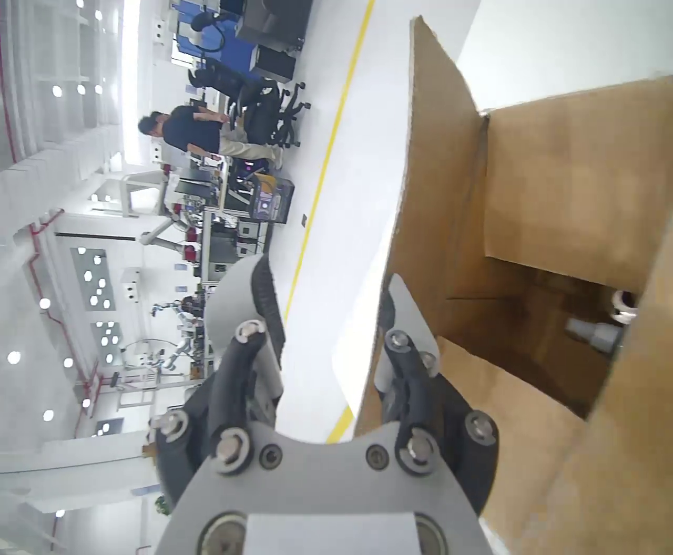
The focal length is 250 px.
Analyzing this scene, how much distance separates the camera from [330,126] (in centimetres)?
205.1

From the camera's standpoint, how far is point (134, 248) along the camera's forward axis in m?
6.193

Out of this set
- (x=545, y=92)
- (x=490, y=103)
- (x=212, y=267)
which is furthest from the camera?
(x=212, y=267)

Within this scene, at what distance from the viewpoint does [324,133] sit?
7.047 feet

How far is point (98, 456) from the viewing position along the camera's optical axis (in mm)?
4920

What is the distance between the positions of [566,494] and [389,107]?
5.731 ft

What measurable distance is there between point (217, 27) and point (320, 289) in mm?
3318

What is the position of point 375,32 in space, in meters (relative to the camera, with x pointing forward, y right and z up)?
(1.549, 0.313, 1.624)

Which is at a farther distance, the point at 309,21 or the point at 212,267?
the point at 212,267

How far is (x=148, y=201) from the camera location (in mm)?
6551

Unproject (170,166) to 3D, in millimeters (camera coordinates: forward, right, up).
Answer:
(3338, -2144, 1555)

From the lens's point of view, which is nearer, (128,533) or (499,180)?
(499,180)

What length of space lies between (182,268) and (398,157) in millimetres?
6607

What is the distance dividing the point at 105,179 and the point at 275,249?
6085mm

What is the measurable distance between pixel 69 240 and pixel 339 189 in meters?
7.368

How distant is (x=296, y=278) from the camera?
2647 millimetres

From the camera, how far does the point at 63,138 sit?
5.027 metres

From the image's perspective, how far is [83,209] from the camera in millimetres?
5677

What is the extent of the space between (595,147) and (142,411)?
25.764 feet

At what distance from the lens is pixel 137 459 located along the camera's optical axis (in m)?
5.120

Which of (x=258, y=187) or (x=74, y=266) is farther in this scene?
(x=74, y=266)

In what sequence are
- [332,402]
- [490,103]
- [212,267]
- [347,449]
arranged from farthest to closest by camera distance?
1. [212,267]
2. [332,402]
3. [490,103]
4. [347,449]

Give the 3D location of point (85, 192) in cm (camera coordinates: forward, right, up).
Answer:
(576.2, -590.1, 214.8)
